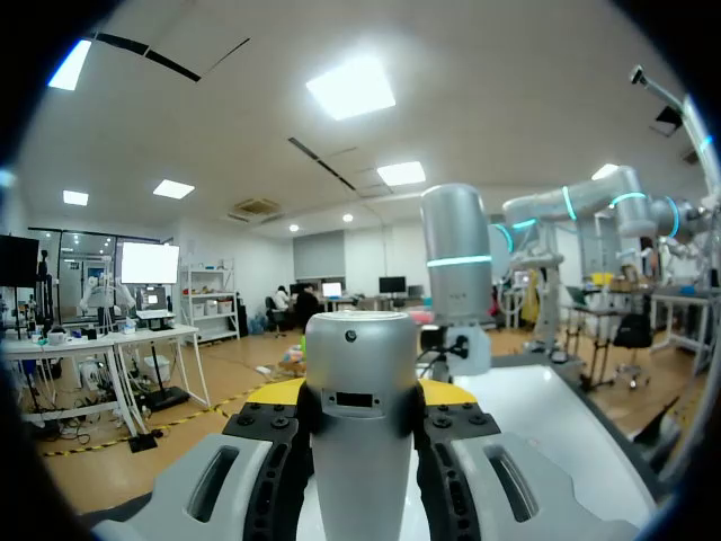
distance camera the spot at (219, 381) 2.17 m.
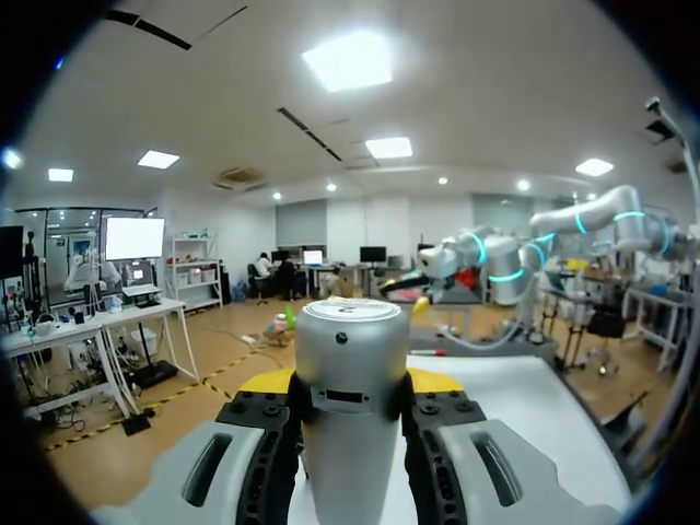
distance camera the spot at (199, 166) 2.91 m.
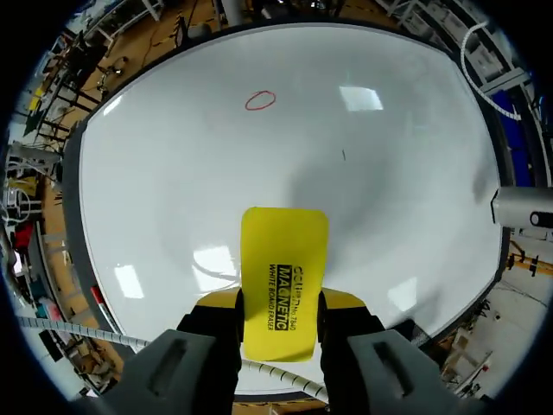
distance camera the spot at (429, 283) 0.19 m.
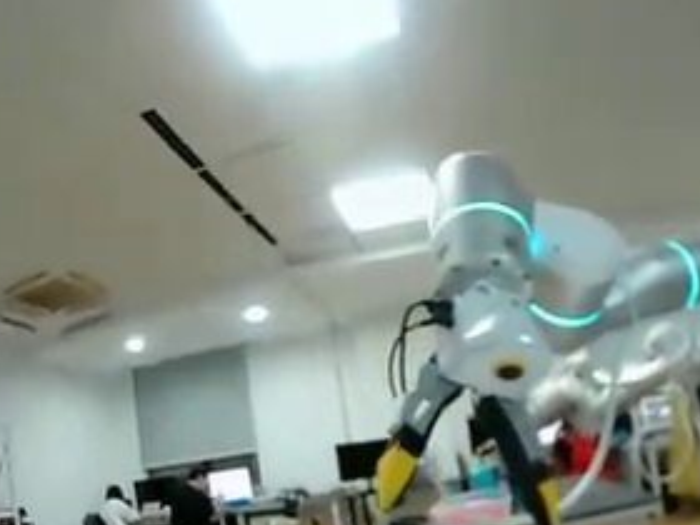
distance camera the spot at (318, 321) 5.24 m.
